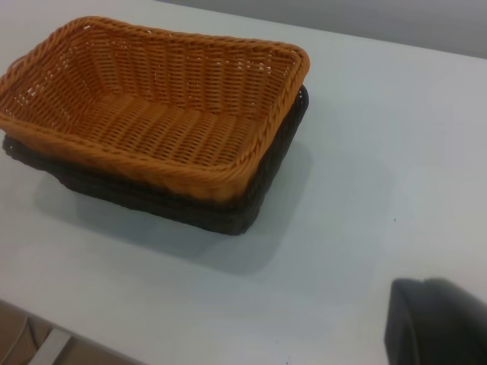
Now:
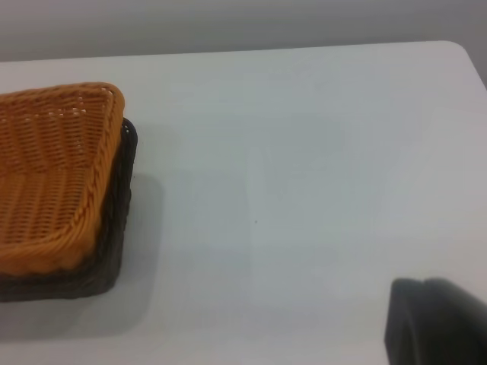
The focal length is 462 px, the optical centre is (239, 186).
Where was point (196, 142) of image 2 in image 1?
[359, 127]
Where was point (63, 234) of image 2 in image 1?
[228, 168]
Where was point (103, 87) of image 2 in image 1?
[294, 50]
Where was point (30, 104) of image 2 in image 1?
[226, 50]
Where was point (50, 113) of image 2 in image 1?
[239, 63]
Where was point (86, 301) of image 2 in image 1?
[219, 236]
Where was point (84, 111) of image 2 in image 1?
[269, 68]
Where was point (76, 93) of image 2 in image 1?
[268, 49]
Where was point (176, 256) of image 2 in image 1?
[308, 226]
